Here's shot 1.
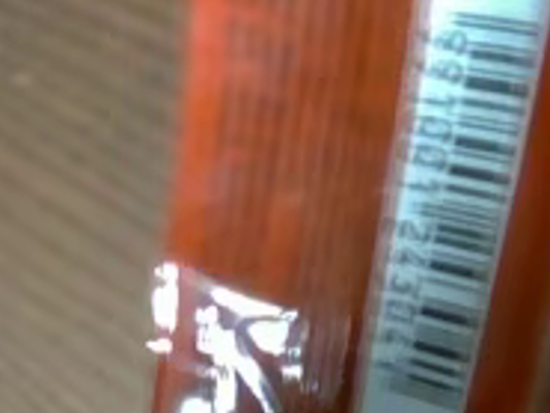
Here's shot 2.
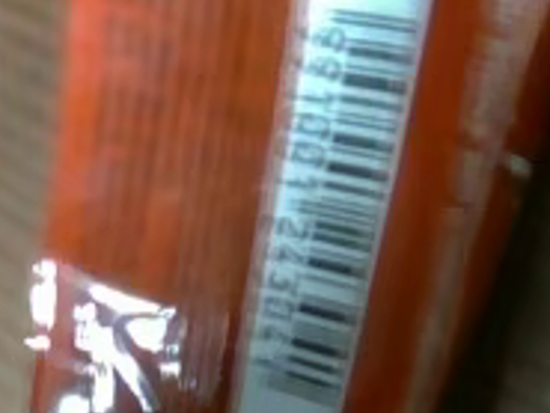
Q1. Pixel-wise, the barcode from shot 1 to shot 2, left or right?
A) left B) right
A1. A

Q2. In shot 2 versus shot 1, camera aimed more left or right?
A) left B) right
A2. B

